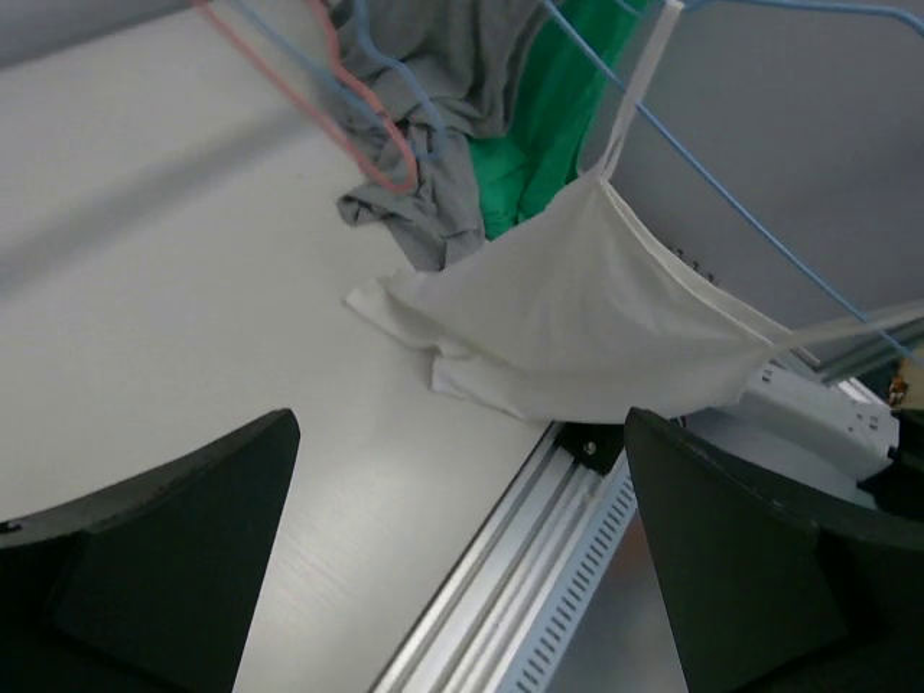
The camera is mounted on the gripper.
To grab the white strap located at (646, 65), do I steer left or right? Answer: The white strap located at (646, 65)? right.
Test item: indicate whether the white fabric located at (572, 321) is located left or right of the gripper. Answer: Right.
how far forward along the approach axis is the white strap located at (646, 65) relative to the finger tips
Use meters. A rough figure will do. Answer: About 0.22 m, forward only.
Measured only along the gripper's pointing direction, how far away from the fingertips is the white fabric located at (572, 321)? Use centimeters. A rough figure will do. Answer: 23 cm from the fingertips.
